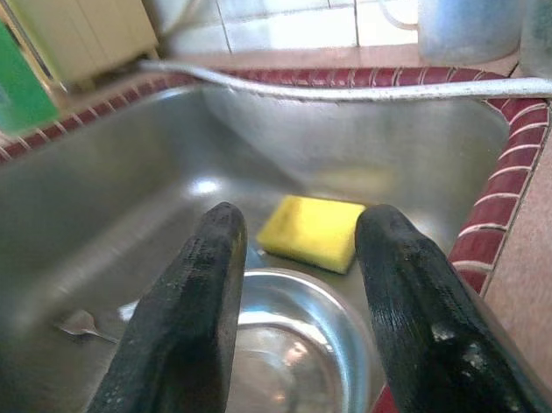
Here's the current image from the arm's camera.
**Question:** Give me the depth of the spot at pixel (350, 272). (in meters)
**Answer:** 0.30 m

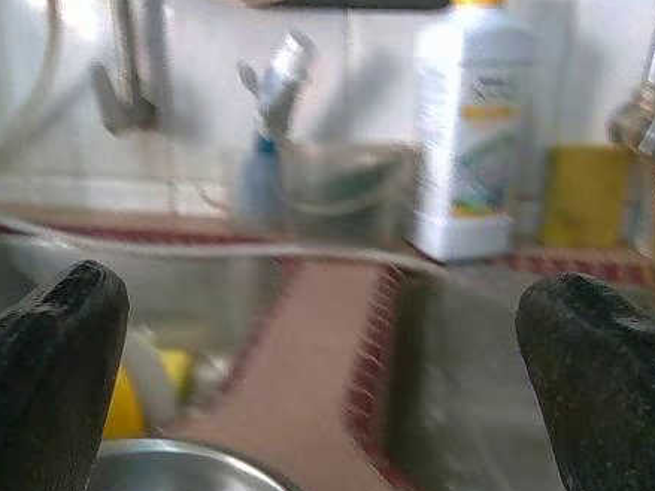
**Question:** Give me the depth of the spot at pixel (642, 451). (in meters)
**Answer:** 0.07 m

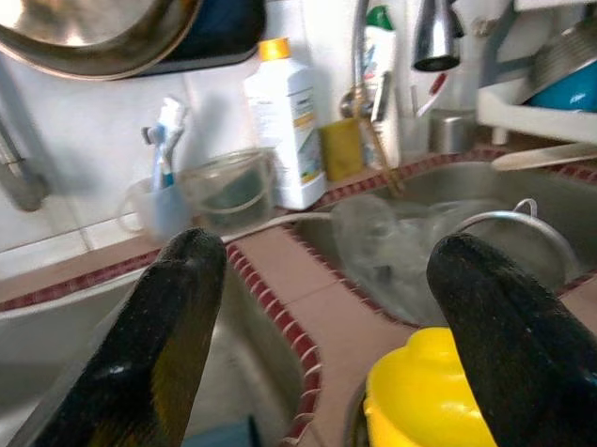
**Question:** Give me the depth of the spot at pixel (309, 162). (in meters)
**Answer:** 0.52 m

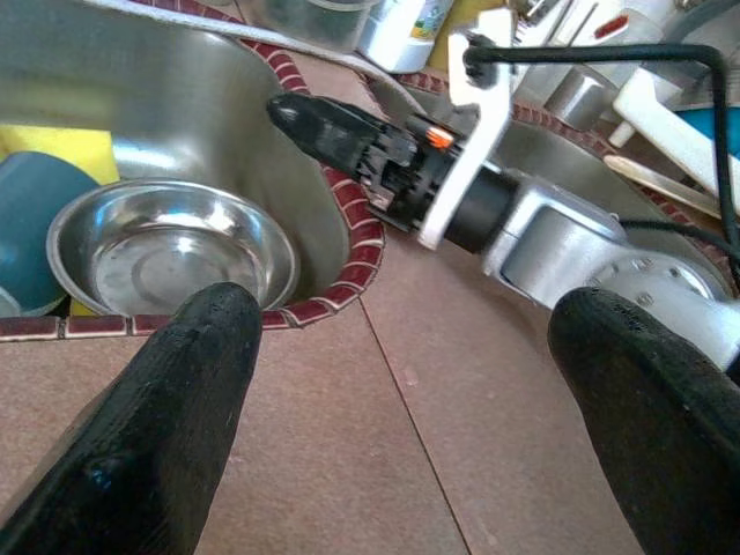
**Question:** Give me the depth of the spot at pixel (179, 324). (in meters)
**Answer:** 0.08 m

